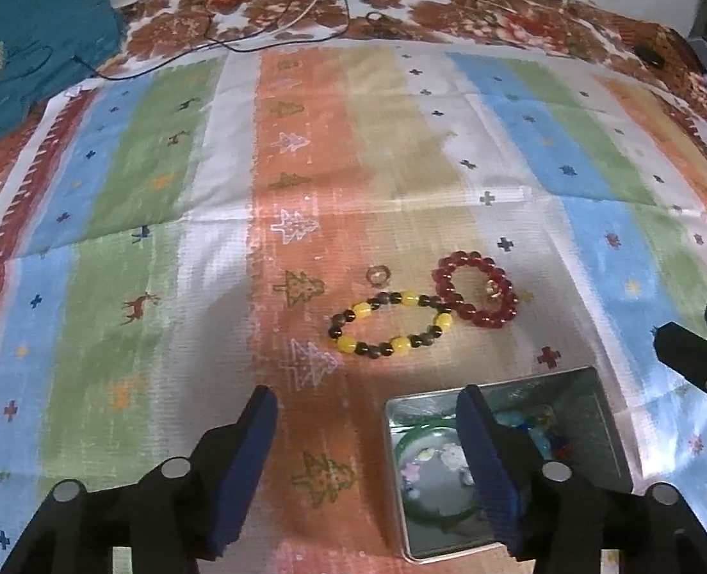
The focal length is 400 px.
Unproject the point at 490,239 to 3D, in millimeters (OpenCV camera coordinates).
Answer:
(129, -46, 354)

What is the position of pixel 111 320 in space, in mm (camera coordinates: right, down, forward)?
(-205, 27, 288)

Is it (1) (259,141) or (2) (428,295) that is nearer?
(2) (428,295)

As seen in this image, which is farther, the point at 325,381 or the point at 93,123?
the point at 93,123

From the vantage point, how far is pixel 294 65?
53.0cm

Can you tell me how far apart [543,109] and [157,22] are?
78.6 cm

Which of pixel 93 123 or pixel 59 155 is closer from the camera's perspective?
pixel 59 155

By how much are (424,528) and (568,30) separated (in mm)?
1032

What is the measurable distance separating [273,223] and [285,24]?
52.7cm

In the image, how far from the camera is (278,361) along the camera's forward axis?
0.900 feet

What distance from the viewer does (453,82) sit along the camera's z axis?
52.6cm

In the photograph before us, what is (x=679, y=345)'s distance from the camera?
119 millimetres

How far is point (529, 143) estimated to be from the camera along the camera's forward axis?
1.476 ft

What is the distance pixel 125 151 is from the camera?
16.43 inches

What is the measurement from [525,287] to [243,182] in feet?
0.959

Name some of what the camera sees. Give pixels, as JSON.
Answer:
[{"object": "smooth green glassy bangle", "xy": [414, 443]}]

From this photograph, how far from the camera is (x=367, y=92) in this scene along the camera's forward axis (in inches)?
19.32

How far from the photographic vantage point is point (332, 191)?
37.9 centimetres
